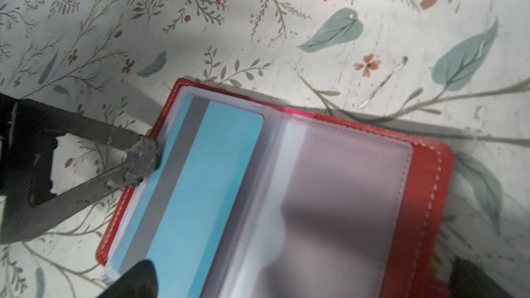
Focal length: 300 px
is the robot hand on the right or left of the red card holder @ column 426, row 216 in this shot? left
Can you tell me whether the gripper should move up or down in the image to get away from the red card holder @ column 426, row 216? down
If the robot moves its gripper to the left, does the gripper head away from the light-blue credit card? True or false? false
